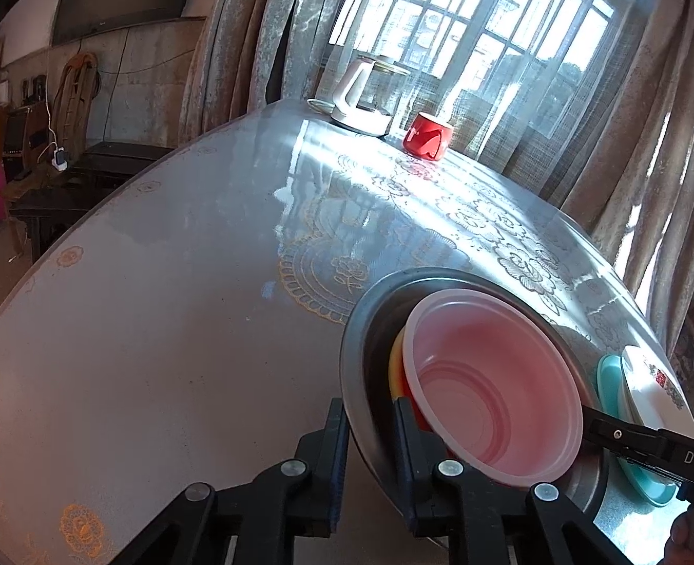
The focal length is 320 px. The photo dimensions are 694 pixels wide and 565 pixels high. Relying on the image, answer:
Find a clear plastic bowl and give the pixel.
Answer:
(495, 386)

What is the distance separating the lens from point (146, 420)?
0.124 m

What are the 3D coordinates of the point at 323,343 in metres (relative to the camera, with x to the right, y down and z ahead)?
(-0.015, 0.038, 0.194)

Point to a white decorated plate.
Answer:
(653,380)

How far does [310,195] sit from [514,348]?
0.256 meters

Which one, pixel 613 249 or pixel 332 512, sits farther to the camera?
pixel 613 249

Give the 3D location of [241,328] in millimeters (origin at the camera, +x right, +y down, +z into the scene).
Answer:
(-65, 27, 184)

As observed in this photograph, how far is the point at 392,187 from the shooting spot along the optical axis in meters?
0.425

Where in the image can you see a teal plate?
(611, 376)

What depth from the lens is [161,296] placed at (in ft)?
0.600

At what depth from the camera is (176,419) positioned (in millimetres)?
130

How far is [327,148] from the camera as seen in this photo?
1.570 feet

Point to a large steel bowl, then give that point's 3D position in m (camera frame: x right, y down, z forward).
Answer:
(367, 315), at (0.010, 0.016, 0.149)

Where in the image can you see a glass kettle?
(367, 99)

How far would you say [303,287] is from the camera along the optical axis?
226 millimetres

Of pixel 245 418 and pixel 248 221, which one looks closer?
pixel 245 418

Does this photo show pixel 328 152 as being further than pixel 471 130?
No

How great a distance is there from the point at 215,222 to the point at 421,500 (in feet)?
0.843

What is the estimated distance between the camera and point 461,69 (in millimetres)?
891

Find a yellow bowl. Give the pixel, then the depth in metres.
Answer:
[396, 360], 0.127 metres

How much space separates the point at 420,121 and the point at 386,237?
395mm

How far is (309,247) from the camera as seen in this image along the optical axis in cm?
26.4

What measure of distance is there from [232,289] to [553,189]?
1.265m
